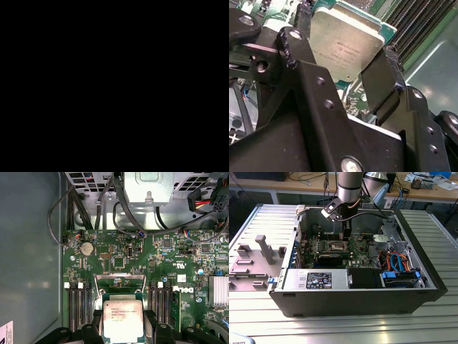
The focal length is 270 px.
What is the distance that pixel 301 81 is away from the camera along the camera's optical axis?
3.26 inches

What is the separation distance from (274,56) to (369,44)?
0.201 ft

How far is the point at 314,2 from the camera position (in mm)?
138

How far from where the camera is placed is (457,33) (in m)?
0.214

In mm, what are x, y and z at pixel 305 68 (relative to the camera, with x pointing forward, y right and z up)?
(88, -13, 6)

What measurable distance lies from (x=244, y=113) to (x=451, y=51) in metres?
0.171

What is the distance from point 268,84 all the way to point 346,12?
0.185ft

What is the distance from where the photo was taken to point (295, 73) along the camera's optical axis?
8.8cm

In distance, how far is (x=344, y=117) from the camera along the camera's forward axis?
0.079 m

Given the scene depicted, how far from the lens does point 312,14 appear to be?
0.439ft

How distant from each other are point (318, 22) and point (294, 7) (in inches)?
2.91

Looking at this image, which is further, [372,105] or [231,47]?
[372,105]

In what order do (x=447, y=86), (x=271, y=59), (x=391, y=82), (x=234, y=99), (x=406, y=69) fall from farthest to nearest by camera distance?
1. (x=234, y=99)
2. (x=406, y=69)
3. (x=447, y=86)
4. (x=391, y=82)
5. (x=271, y=59)

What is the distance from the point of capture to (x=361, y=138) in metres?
0.087

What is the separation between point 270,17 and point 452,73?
0.144m

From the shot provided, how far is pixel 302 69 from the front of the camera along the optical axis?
8.7 cm

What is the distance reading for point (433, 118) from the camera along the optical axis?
122mm

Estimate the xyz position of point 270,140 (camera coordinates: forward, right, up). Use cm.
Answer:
(6.7, -1.8, -1.4)

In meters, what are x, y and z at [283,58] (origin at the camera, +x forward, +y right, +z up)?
(0.099, -0.022, 0.010)

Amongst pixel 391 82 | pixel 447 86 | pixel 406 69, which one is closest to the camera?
pixel 391 82

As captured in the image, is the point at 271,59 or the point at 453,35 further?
the point at 453,35

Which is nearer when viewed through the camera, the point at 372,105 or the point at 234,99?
the point at 372,105

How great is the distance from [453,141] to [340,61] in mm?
71
